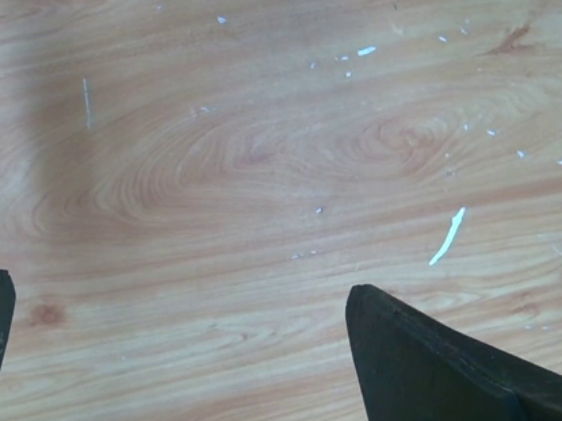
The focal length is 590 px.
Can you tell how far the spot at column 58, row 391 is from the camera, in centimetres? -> 28.1
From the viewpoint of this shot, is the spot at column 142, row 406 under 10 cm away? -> no
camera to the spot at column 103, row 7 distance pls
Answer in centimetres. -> 24.6
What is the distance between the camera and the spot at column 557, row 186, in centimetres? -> 33.3
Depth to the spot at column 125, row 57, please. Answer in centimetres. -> 25.4
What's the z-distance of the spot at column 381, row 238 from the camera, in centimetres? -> 31.2
